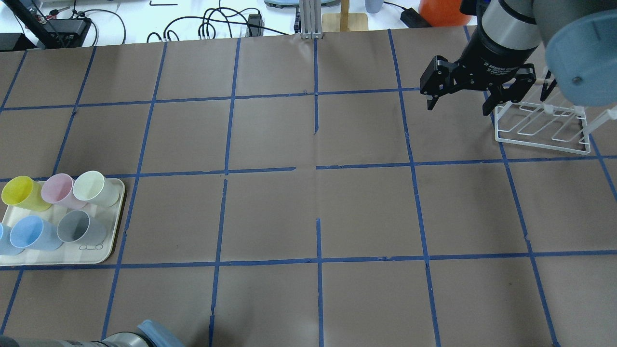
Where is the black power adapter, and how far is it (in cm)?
(412, 19), 115.4 cm
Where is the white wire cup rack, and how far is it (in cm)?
(569, 129), 88.7 cm
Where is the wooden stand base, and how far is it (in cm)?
(345, 21), 114.4 cm
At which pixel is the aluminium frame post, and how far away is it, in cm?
(310, 10), 97.1 cm
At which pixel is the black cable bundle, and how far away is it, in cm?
(252, 20), 121.5 cm
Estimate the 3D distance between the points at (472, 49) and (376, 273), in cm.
51.3
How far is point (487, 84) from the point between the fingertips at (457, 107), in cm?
9.1
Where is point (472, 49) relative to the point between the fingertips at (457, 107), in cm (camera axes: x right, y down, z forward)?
-3.9, -4.9, -13.3
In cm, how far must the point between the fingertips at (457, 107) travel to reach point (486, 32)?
17.9
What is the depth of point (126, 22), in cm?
127.3
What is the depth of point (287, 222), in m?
0.828
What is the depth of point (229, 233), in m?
0.825
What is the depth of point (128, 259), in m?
0.810
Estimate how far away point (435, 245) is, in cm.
78.4
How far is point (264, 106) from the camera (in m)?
0.975
